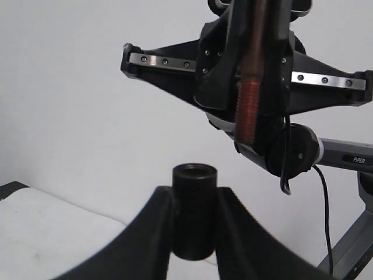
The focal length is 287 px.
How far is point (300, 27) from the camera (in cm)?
59.7
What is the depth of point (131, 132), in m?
0.723
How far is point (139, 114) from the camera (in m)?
0.708
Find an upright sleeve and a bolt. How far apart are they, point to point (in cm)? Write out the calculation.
Upright sleeve: pixel (194, 216), depth ≈ 10.4 cm
Bolt: pixel (248, 104), depth ≈ 12.5 cm
Gap in the image plane ≈ 4.8 cm
Depth gap = 12.5 − 10.4 = 2.1 cm
Total distance = √(gap in the image plane² + depth gap²) = √(4.8² + 2.1²) = 5.2 cm
